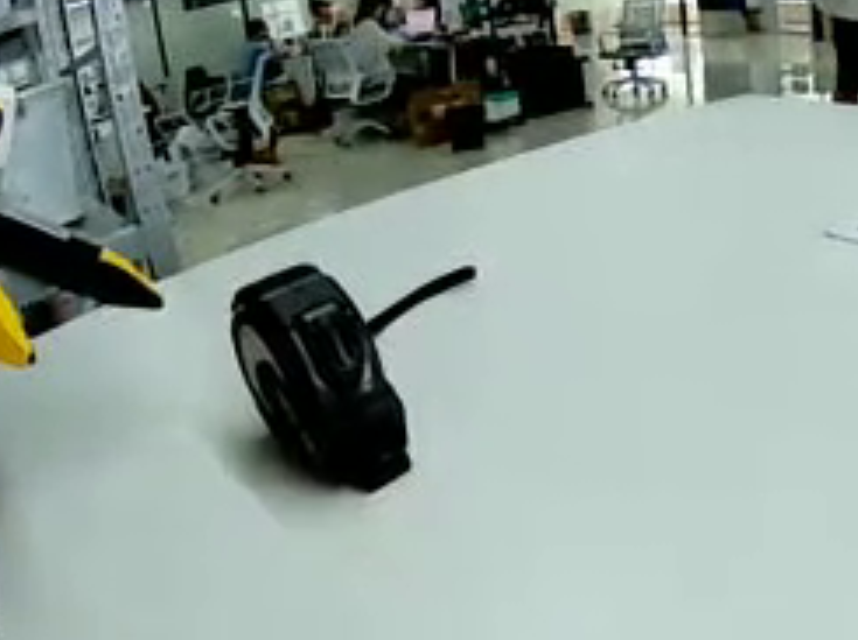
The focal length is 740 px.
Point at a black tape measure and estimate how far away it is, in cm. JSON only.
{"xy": [323, 396], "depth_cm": 29.8}
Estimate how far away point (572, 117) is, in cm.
484.5
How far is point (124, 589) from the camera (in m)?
0.265
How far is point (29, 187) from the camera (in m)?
1.021
